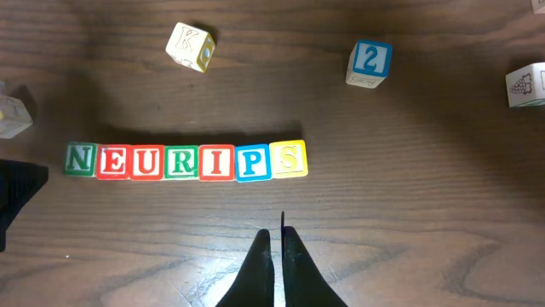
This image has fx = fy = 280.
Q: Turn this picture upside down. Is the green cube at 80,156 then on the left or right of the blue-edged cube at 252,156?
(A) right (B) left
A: A
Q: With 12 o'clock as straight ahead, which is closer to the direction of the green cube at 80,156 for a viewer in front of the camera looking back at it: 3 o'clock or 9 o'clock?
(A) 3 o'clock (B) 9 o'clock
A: A
